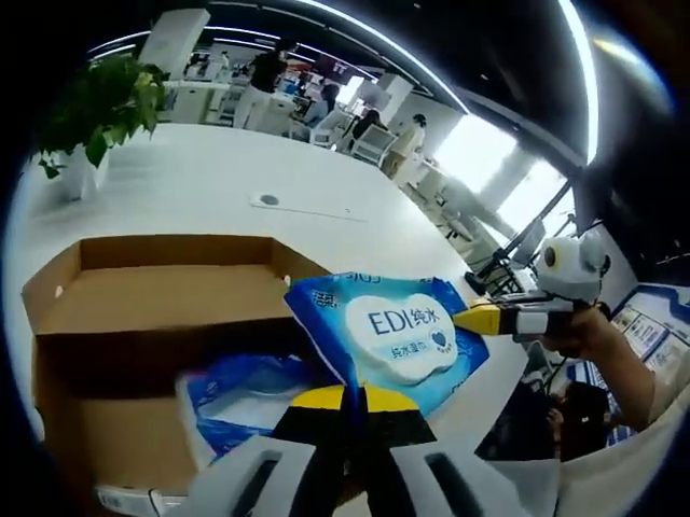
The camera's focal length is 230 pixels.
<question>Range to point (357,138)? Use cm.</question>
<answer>253.4</answer>
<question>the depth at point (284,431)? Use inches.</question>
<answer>2.5</answer>
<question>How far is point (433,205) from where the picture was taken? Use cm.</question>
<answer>404.9</answer>
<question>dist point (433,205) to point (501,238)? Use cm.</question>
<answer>208.7</answer>
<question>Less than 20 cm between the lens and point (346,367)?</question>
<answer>Yes</answer>
